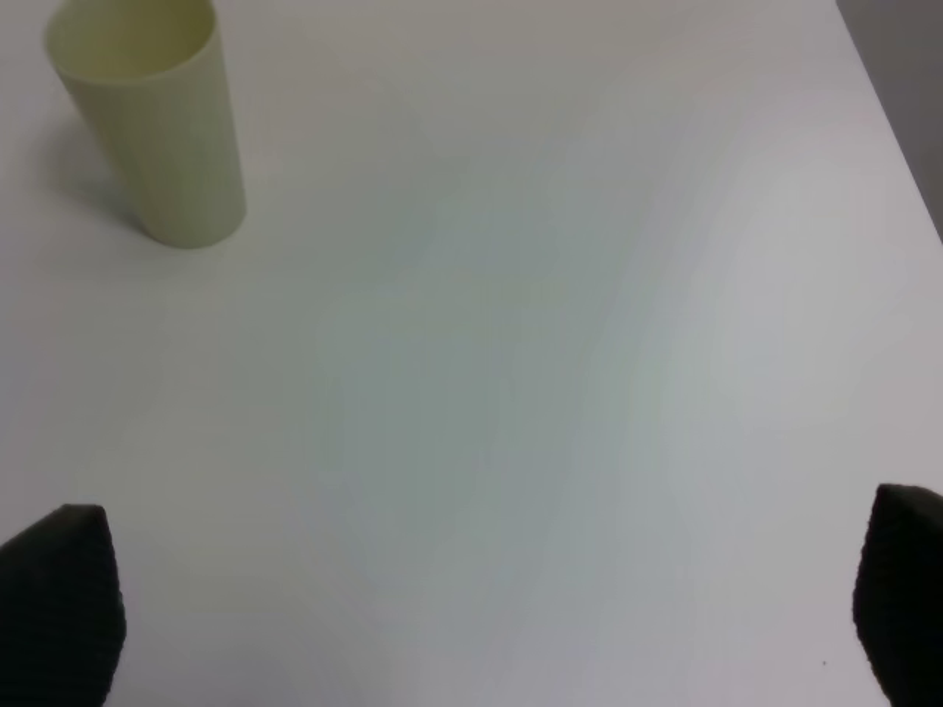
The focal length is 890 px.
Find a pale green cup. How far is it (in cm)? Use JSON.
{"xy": [139, 62], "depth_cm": 43.0}
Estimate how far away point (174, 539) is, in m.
0.366
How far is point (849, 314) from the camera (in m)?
0.466
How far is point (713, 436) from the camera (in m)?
0.414
